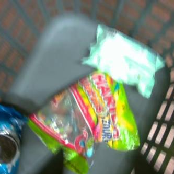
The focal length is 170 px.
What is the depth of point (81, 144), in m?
0.247
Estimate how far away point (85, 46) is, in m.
0.295
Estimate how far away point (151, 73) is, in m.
0.259
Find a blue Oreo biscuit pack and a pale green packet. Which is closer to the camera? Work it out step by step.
Blue Oreo biscuit pack: pixel (2, 151), depth ≈ 22.9 cm
Pale green packet: pixel (125, 57), depth ≈ 26.2 cm
Comparison: 22.9 < 26.2
Answer: blue Oreo biscuit pack
